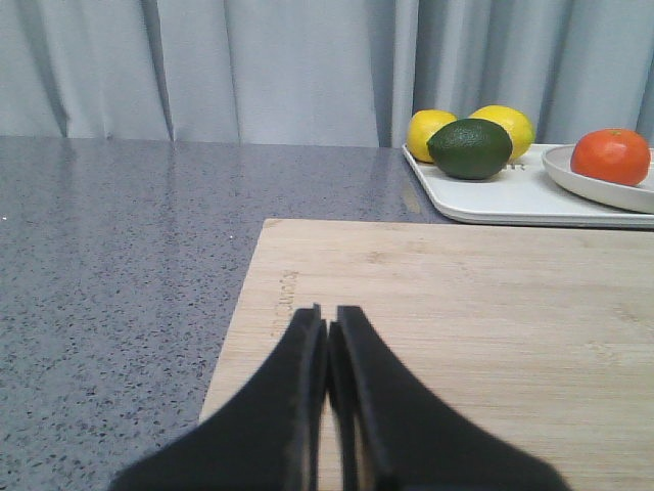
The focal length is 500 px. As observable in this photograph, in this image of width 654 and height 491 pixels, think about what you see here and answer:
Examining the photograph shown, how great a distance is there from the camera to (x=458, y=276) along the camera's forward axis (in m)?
0.31

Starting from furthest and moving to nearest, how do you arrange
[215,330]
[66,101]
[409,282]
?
[66,101] > [409,282] > [215,330]

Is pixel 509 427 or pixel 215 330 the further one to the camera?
pixel 215 330

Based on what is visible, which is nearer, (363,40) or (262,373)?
(262,373)

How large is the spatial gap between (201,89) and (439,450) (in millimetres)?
638

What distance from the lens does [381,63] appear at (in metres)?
0.66

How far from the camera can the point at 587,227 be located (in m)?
0.44

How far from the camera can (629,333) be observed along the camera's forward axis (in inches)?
10.17

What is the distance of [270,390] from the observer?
0.08m

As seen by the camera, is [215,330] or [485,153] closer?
[215,330]

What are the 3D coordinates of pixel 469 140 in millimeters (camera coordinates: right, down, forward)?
(145, -84, 515)

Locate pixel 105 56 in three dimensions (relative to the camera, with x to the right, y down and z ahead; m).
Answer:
(-0.274, -0.204, 0.623)

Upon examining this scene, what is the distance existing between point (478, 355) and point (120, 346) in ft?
0.58

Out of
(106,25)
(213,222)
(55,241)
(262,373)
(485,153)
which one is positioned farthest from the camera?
(106,25)

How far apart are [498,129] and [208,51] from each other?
1.174 ft

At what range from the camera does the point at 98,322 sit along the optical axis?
0.28 metres

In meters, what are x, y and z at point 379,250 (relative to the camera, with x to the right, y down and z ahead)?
(0.035, 0.019, 0.341)

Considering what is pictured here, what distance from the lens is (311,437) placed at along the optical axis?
0.08 meters

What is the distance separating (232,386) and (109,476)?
53 millimetres

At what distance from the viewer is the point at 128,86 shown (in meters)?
0.64

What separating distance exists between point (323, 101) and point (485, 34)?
9.60 inches

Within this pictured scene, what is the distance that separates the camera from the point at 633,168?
49.2cm

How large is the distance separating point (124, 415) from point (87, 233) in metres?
0.21
